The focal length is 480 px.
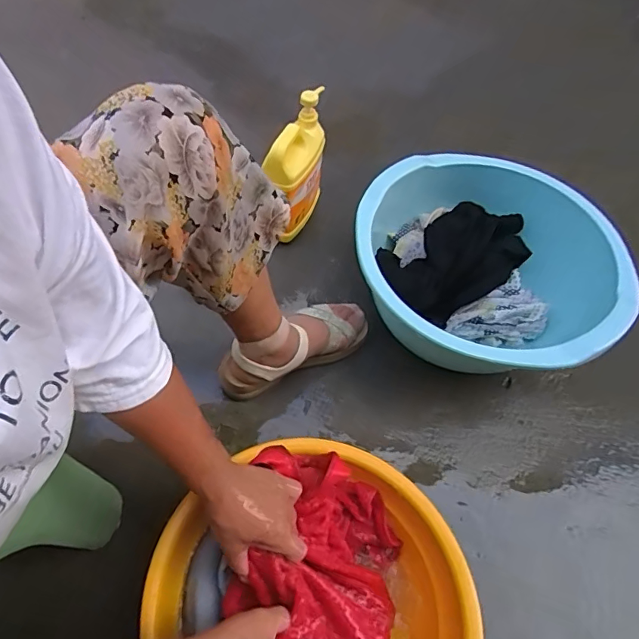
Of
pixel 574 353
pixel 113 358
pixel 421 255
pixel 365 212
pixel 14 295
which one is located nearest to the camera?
pixel 14 295

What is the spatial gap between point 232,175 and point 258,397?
427mm

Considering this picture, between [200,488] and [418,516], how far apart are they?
0.276 metres

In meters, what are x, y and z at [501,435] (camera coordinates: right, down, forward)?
(0.274, 0.177, 0.779)

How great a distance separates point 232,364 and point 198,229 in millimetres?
319

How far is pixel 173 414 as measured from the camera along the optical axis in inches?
16.31

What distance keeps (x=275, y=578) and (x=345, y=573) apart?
0.372ft

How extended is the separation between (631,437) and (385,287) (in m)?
0.447

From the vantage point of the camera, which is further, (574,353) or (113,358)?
(574,353)

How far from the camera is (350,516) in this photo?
636 mm

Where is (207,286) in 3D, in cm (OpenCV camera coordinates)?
(-12.4, -3.7, 51.7)

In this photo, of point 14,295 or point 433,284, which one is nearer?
point 14,295

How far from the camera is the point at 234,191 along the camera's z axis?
1.464 feet

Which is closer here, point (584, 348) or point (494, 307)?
point (584, 348)

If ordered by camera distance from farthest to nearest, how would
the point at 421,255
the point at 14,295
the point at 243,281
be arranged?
1. the point at 421,255
2. the point at 243,281
3. the point at 14,295

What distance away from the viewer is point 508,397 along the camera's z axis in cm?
81.5

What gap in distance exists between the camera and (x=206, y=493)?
458 millimetres

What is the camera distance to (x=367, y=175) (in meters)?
1.007

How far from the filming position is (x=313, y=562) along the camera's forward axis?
55.4 centimetres

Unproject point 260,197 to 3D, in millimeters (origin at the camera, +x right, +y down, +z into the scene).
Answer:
(-61, -124, 479)

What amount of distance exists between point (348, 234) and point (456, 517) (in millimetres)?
512

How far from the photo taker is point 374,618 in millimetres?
567

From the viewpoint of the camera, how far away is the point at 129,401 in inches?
14.79
